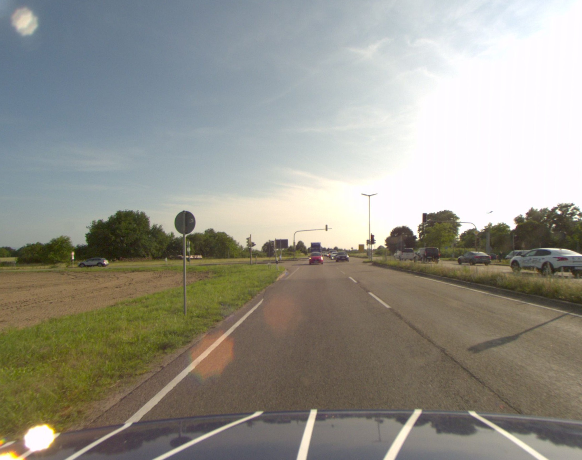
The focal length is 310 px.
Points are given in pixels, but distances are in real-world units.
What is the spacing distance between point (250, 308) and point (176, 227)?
321 centimetres

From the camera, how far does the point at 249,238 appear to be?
37.8 m

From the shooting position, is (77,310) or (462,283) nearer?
(462,283)

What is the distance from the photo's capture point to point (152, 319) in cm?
809

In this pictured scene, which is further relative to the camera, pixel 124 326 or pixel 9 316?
pixel 9 316

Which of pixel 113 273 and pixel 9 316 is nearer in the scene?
pixel 9 316

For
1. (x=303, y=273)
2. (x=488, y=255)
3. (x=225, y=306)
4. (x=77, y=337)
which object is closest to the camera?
(x=77, y=337)

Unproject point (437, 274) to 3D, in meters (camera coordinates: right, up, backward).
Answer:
(7.40, -2.20, -14.81)

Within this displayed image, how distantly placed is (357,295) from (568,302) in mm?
5713

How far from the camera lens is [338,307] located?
8.72 metres

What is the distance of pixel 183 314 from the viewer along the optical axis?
8.46 m

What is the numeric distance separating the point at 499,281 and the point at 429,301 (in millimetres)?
2925

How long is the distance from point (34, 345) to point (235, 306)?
439 centimetres

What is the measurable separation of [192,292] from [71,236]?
7689cm

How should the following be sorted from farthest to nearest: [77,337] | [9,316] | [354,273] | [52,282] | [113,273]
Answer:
[113,273], [52,282], [354,273], [9,316], [77,337]

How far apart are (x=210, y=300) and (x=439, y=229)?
69.4 m

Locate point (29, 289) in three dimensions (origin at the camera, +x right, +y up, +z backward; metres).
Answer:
(-16.43, -3.84, -20.70)

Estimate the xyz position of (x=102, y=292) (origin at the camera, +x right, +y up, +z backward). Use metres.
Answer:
(-9.88, -3.38, -17.01)

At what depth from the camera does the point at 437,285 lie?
1204 cm

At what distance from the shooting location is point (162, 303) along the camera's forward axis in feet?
35.1

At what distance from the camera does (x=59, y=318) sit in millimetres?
11222

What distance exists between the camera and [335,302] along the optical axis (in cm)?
935

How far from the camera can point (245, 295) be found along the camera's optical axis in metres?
11.2
